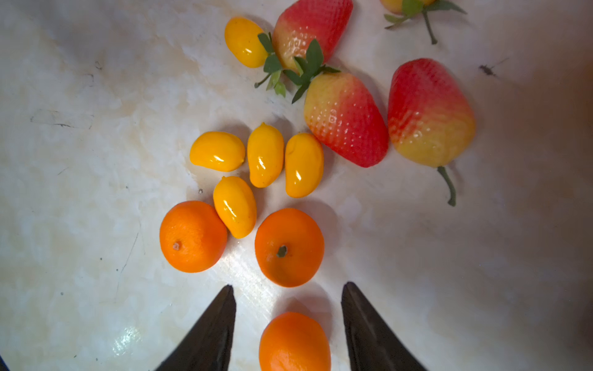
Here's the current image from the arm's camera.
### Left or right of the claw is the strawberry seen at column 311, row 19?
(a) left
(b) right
b

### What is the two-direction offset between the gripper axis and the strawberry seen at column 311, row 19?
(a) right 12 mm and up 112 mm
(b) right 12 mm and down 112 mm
a

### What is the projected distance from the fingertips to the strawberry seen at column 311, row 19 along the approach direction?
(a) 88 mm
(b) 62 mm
a

